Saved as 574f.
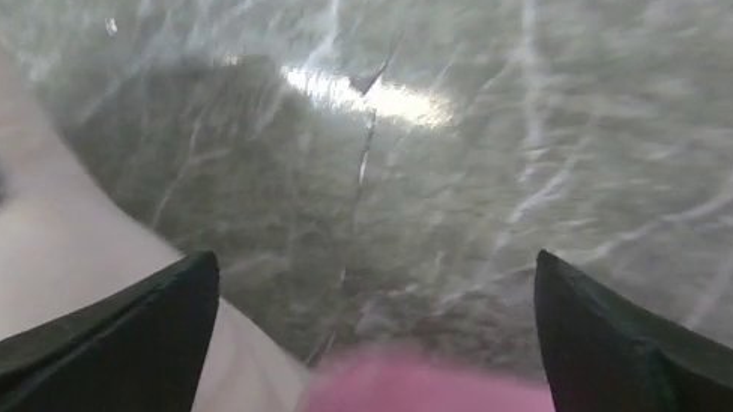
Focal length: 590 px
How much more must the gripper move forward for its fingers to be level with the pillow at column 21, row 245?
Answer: 0.7 inches.
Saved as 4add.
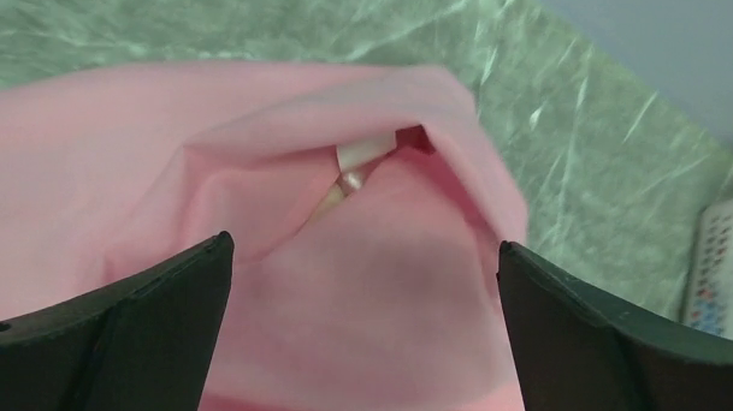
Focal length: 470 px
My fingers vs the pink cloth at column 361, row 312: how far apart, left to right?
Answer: Left: 0.2 inches.
